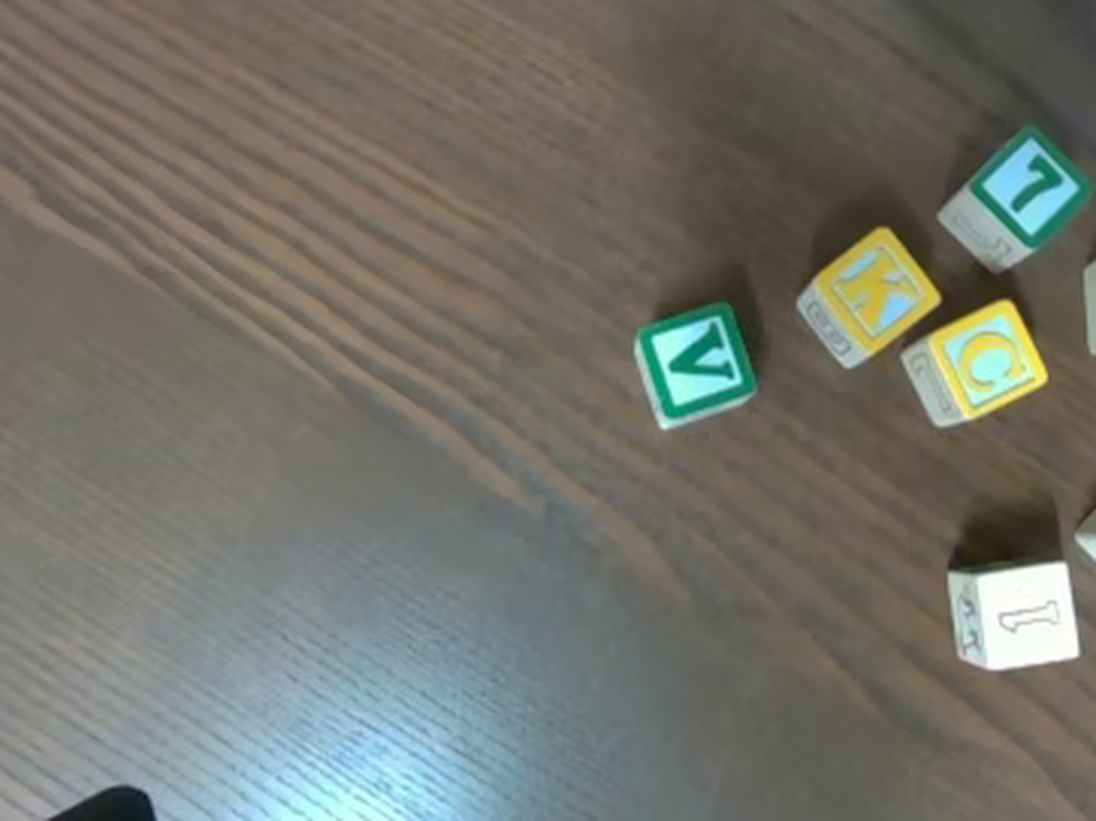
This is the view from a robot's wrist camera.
[INFO] distance the white cube at (1012, 602) to the green-marked cube at (695, 369) (m): 0.122
[INFO] the green-marked cube at (695, 369) z-depth (m): 0.302
[INFO] the white cube at (1012, 602) width, estimated (m): 0.035
[INFO] width of the green-marked cube at (695, 369) in scene (m): 0.033
[INFO] depth at the white cube at (1012, 602) (m): 0.303
